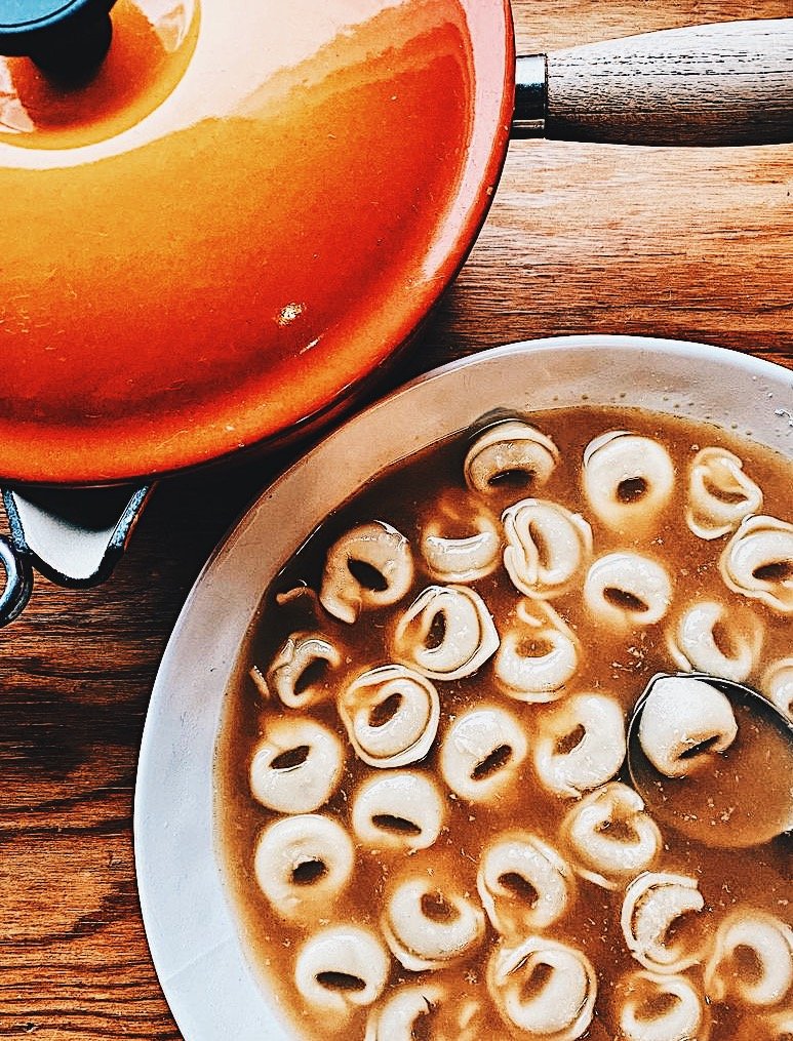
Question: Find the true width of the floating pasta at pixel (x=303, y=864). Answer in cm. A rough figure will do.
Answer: 3 centimetres

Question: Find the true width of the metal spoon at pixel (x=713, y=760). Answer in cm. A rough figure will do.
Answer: 4 centimetres

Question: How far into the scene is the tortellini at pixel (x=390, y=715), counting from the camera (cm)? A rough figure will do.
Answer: Around 40 centimetres.

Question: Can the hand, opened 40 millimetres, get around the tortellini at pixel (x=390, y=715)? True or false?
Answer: True.

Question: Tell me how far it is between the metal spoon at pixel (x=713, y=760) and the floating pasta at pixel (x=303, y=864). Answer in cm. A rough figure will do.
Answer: The distance is about 11 centimetres.

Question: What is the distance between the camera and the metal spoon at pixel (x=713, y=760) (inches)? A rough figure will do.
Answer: 16 inches, roughly.

